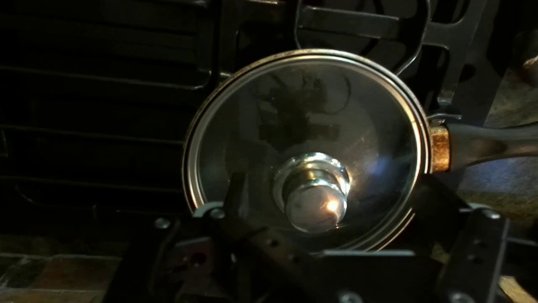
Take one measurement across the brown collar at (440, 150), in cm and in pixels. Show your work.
Physical span ≈ 3.8 cm
Opposite edges: (439, 125), (441, 171)
Span in pixels = √((441 − 439)² + (171 − 125)²) = 46 px
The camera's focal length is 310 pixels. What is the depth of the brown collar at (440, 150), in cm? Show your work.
Distance from the camera = focal length × physical span ÷ span in pixels = 310 × 3.8 ÷ 46 = 25.6 cm
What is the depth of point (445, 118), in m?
0.273
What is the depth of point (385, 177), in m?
0.265
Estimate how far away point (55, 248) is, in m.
0.387
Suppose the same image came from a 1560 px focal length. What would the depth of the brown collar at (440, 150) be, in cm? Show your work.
Distance from the camera = focal length × physical span ÷ span in pixels = 1560 × 3.8 ÷ 46 = 128.9 cm
